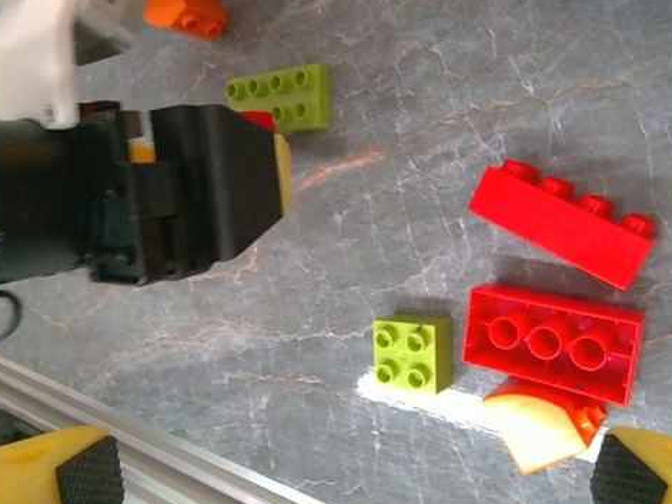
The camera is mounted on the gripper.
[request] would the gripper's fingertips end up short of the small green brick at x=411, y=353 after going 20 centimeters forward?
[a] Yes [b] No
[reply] [b]
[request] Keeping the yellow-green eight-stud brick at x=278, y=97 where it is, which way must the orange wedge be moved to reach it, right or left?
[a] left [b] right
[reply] [a]
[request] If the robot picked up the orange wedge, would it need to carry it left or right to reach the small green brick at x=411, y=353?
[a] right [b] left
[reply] [b]
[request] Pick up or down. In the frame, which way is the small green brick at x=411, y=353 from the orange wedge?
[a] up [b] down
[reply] [a]
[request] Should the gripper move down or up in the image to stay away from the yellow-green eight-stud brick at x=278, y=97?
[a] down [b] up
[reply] [a]
